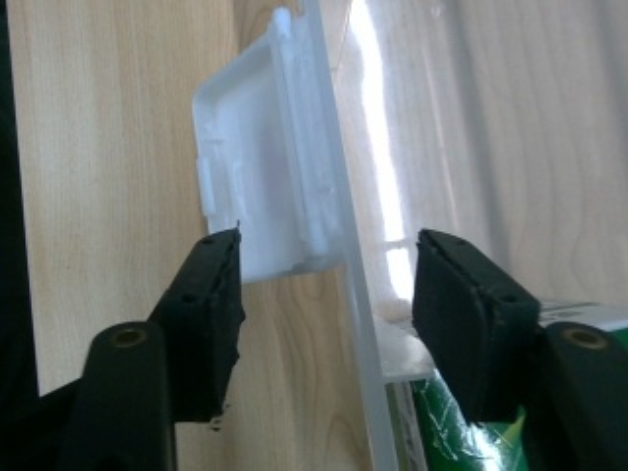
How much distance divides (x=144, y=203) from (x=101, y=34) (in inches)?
3.40

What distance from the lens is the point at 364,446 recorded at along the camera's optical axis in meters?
0.189

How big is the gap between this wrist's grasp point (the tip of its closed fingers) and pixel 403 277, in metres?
0.090

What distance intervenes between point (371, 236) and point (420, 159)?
0.139 ft

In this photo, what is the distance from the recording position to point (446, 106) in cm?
20.3

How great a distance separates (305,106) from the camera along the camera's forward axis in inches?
3.85

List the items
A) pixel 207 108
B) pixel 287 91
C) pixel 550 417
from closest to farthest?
pixel 550 417
pixel 287 91
pixel 207 108

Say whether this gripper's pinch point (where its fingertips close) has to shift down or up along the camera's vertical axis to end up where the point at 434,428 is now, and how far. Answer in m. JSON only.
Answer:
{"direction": "down", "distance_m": 0.042}

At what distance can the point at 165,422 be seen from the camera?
0.053m

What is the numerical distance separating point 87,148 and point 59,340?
0.090 meters

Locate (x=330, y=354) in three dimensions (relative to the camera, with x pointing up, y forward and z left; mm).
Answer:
(-53, 192, -7)

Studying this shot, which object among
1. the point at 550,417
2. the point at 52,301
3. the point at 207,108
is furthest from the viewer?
the point at 52,301

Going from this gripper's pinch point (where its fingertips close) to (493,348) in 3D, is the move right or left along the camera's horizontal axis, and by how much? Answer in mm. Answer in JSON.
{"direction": "right", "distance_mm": 26}

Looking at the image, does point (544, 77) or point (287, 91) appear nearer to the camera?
point (287, 91)

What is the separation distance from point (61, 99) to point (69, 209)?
0.175 feet

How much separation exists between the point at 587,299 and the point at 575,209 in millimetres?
41

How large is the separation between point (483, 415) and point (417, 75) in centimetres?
16.9

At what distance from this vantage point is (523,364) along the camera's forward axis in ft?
0.236

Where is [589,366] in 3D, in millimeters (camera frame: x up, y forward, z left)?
(-19, 63, -39)

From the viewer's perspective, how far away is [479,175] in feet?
0.657

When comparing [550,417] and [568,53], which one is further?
[568,53]

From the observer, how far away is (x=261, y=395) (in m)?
0.189

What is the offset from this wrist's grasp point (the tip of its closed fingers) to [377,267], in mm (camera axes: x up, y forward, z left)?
(-6, 82, -25)

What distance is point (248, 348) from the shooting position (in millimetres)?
190

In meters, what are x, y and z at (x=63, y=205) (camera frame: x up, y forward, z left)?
(0.014, 0.192, 0.117)

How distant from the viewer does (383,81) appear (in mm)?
202

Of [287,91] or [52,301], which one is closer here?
[287,91]
